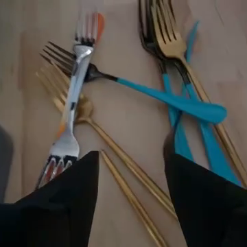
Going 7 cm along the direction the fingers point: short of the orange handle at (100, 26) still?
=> Yes
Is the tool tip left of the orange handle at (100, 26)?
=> No
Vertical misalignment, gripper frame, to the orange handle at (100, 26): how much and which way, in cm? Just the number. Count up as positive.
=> +7.5
